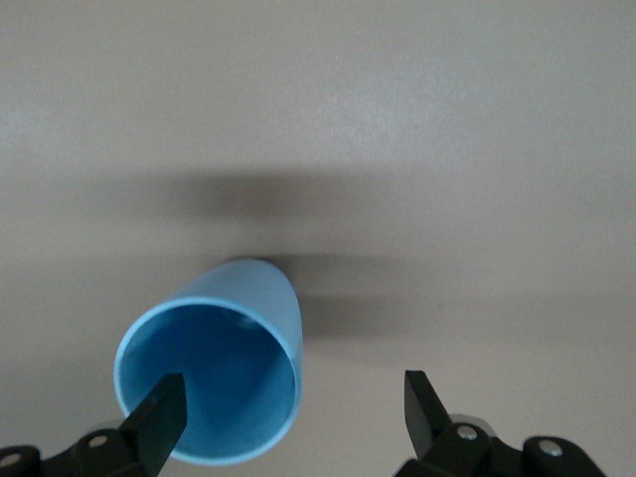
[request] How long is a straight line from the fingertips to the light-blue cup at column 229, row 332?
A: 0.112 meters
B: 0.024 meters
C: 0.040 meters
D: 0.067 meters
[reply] A
